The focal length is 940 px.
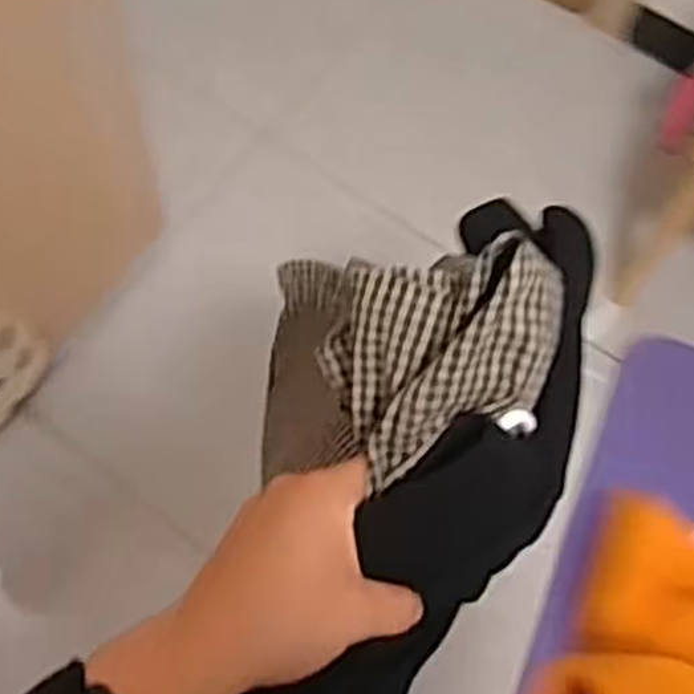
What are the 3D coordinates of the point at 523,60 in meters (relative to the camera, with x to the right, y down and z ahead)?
(0.304, -0.493, 1.559)

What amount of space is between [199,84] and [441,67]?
42.0cm

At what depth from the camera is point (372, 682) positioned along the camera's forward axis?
1.638 feet

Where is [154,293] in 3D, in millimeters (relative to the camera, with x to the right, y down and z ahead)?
(-309, -91, 1518)

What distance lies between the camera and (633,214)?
1.54 meters

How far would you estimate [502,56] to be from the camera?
1.57 m

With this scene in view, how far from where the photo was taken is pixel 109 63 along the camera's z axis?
3.629ft

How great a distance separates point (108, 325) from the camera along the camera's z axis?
4.883ft

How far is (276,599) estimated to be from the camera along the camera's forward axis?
0.41m

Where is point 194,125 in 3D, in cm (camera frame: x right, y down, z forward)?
(-25.8, -37.7, 155.3)

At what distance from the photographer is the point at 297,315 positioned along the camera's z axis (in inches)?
27.92

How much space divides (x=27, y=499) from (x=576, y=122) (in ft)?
3.42

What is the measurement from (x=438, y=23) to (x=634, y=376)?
685 millimetres

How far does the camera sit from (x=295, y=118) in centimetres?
158.8

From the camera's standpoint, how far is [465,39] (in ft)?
5.21

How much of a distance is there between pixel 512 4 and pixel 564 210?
1.02 metres
